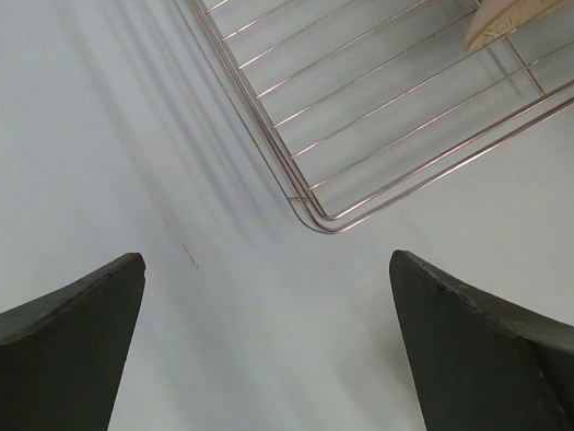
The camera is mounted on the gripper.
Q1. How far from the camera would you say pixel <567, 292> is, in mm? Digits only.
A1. 337

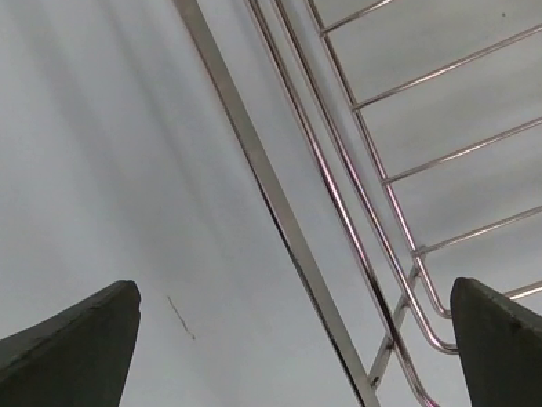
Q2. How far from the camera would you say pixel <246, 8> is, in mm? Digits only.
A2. 223

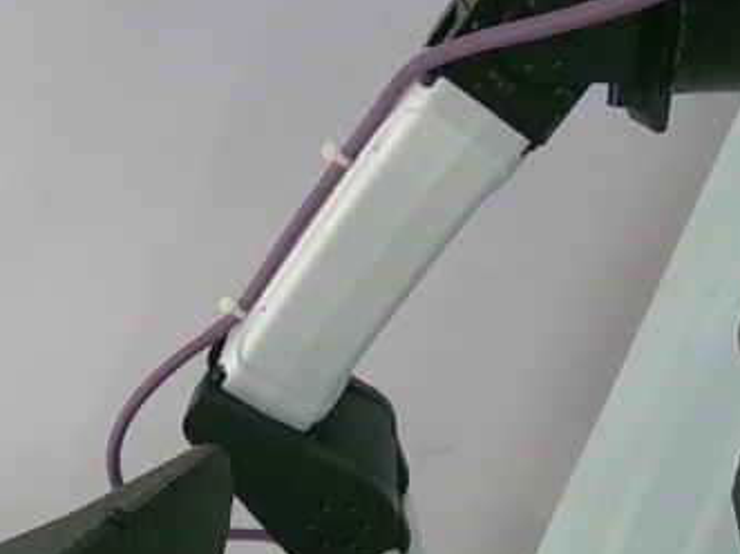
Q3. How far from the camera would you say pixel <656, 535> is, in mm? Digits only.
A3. 665

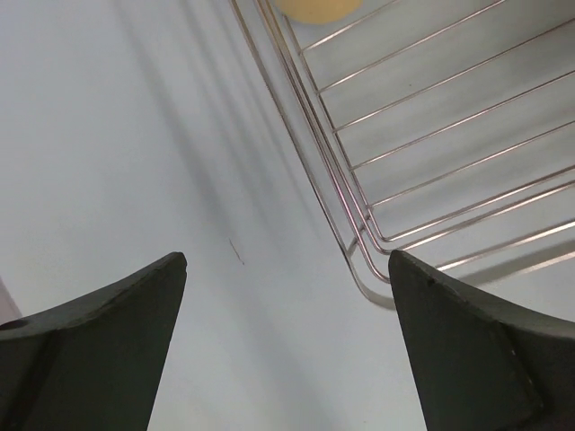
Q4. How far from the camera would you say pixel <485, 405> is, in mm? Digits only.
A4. 75

